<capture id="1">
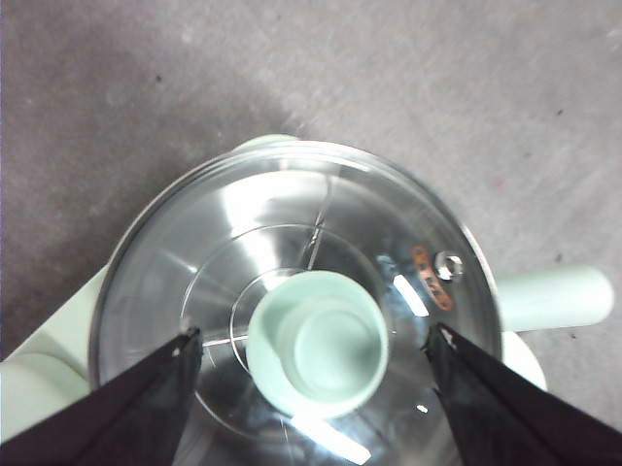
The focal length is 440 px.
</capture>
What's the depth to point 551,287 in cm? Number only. 22.2
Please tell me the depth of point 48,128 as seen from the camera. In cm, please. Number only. 30.0
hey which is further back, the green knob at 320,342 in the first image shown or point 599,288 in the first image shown point 599,288 in the first image shown
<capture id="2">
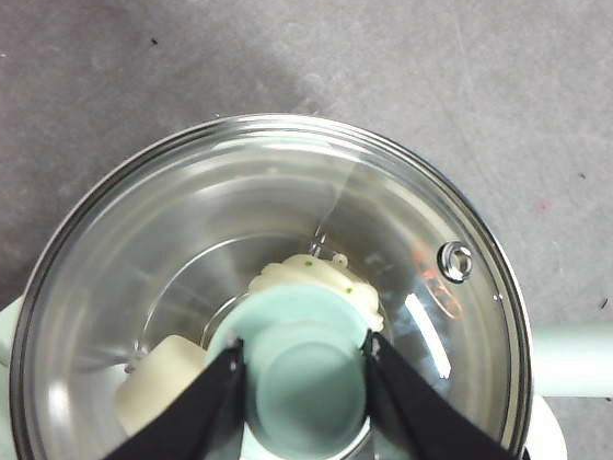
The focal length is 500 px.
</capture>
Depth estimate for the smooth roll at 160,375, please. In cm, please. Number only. 17.3
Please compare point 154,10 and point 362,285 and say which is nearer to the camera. point 362,285
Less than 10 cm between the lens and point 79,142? no
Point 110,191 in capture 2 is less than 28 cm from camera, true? yes
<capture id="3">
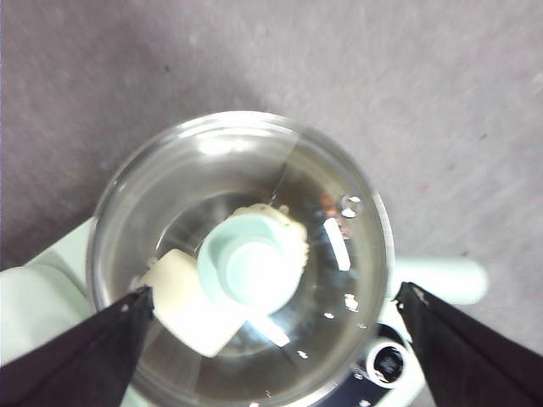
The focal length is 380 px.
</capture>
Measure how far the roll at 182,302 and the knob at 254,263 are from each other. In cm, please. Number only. 6.9
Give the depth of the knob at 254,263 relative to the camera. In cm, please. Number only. 16.2
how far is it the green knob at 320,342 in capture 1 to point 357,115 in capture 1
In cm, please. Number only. 24.7
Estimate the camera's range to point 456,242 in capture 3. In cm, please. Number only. 38.4
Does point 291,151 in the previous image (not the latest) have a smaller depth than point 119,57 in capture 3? yes
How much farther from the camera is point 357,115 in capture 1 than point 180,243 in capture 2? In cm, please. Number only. 16.4
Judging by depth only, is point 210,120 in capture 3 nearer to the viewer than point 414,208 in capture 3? yes
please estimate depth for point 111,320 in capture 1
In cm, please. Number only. 16.2
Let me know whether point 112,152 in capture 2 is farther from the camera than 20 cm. yes
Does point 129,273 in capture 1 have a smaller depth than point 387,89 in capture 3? yes
